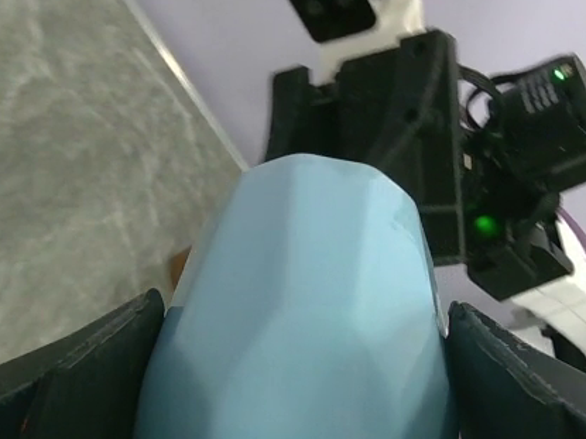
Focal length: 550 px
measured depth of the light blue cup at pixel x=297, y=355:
10.7 cm
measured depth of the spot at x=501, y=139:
29.9 cm
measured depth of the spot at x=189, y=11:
74.0 cm
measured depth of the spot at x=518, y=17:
62.3 cm
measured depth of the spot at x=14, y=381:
8.8 cm
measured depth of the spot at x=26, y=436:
8.0 cm
